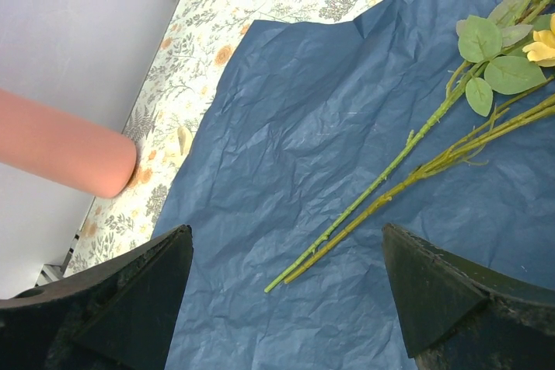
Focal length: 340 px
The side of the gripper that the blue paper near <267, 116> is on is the left.
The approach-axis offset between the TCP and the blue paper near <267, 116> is 0.27 m.
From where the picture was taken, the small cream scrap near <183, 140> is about 0.54 m away.
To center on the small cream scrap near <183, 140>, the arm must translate left.
